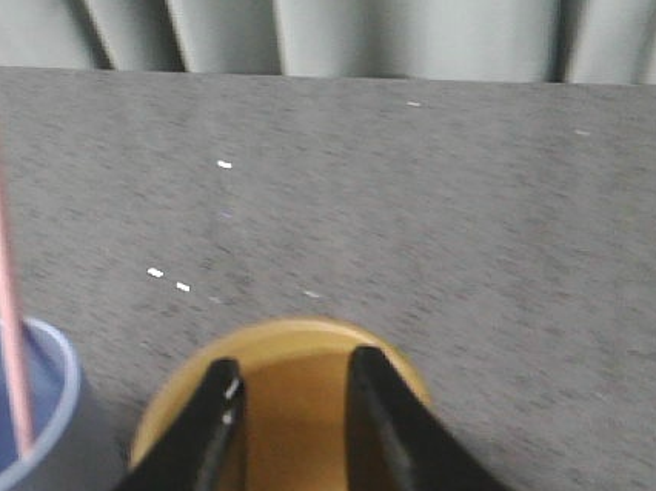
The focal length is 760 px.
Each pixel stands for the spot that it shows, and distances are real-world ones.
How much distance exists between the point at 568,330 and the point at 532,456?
70 millimetres

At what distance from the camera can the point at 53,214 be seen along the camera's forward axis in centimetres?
48.1

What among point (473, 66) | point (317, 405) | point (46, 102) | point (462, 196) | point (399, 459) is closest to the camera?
point (399, 459)

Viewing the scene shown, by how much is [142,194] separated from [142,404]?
158mm

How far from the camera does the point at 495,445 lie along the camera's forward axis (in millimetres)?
340

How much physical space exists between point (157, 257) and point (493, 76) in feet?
0.839

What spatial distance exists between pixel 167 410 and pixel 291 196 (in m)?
0.257

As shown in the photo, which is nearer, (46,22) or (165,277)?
(165,277)

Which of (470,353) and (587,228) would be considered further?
(587,228)

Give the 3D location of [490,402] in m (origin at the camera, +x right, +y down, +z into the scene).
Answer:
(0.073, 0.071, 0.354)

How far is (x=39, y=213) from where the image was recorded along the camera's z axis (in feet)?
1.582

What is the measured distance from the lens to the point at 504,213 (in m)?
0.433

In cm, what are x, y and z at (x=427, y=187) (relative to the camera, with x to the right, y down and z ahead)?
(5.9, -3.5, 45.5)

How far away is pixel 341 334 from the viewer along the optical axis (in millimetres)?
231

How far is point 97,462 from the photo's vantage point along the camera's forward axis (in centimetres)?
27.8

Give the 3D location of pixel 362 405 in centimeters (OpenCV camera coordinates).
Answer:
(0.4, 2.0, 9.6)

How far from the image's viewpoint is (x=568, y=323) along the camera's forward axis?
0.379 m

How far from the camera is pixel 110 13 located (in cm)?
56.1

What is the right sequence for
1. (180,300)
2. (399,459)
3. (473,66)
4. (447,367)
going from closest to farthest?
1. (399,459)
2. (447,367)
3. (180,300)
4. (473,66)

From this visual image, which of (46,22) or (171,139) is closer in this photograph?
(171,139)

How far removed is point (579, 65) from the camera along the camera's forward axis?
0.500 metres

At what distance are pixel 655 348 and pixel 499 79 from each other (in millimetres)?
223

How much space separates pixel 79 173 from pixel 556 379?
329mm
